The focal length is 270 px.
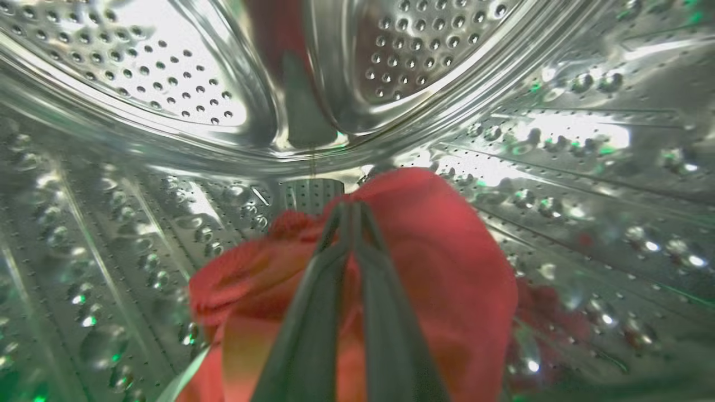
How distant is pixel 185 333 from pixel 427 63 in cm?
28.3

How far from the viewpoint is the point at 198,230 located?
0.23 metres

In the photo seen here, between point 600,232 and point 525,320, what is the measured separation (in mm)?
64

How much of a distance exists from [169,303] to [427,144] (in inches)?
9.82

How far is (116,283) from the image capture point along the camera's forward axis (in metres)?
0.18

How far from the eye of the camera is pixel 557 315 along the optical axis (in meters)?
0.14

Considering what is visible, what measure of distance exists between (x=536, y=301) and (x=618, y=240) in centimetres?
5.3

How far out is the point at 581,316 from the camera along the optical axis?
0.451ft

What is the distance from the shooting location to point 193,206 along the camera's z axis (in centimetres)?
24.1

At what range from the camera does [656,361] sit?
0.11m

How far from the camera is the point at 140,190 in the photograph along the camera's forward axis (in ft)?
0.74

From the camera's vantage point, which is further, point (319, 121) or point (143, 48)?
point (319, 121)

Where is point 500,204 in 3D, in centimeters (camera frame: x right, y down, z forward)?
(10.4, 0.8, 19.6)

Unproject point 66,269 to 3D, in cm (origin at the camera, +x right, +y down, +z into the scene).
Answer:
(-19.1, 5.0, 17.2)

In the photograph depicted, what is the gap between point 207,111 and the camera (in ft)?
0.84

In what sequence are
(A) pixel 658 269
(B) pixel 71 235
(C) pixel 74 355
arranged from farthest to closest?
(B) pixel 71 235 → (C) pixel 74 355 → (A) pixel 658 269

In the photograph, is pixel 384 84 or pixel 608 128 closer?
pixel 608 128
